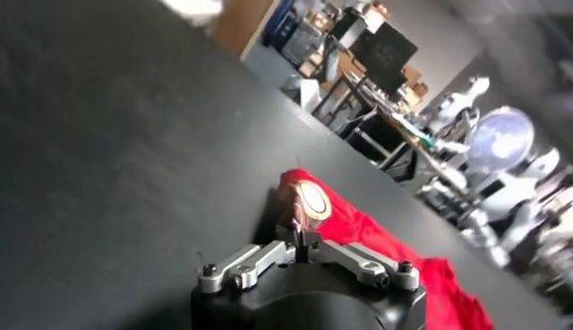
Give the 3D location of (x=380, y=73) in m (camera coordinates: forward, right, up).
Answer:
(2.131, 0.682, 0.665)

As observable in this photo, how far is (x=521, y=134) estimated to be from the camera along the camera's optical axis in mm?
1558

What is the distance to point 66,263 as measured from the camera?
5.22 inches

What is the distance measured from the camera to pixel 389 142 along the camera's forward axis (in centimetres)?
405.1

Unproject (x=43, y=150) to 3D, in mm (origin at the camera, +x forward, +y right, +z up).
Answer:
(164, -138, 9)

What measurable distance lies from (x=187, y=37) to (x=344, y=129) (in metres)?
1.988

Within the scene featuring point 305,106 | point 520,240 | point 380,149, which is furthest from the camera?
point 380,149

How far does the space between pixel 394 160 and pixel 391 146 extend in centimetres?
160.2

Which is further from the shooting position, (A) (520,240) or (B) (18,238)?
(A) (520,240)

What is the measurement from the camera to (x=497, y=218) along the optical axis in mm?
1876

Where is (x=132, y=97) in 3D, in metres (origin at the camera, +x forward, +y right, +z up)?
(0.256, -0.136, 0.060)

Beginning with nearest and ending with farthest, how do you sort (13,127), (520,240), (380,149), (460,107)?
(13,127), (520,240), (460,107), (380,149)

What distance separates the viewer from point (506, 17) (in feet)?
16.889

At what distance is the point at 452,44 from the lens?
555.0 cm

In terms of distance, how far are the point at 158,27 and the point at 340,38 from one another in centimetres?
284.2

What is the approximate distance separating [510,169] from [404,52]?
1.062 meters

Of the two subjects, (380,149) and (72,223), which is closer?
(72,223)

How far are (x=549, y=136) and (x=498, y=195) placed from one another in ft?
15.468

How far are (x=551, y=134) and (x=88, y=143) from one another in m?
6.935

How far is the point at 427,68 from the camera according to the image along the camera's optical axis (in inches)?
227.67

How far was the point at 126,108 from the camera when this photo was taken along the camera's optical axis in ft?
0.786

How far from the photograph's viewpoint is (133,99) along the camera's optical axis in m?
0.254

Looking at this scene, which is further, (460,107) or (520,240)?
(460,107)
